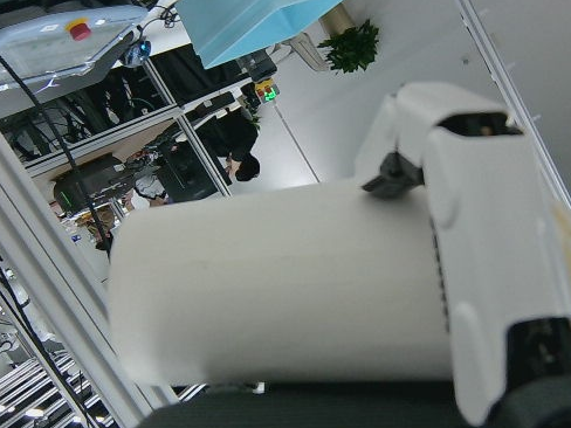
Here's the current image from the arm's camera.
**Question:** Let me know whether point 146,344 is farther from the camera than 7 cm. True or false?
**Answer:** True.

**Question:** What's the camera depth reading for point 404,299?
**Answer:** 12.2 cm.

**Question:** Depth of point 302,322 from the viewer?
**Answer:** 13.0 cm.

